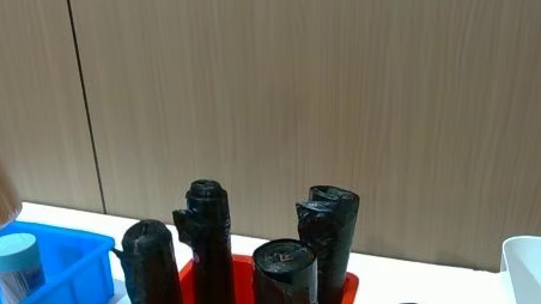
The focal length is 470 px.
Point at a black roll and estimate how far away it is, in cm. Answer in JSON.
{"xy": [147, 262], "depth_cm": 34.9}
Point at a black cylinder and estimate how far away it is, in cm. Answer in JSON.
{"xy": [204, 223], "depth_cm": 44.1}
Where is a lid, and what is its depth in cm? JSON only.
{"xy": [12, 253], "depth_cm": 48.5}
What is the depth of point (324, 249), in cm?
42.1
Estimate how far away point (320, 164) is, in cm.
62.0
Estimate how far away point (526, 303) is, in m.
0.460
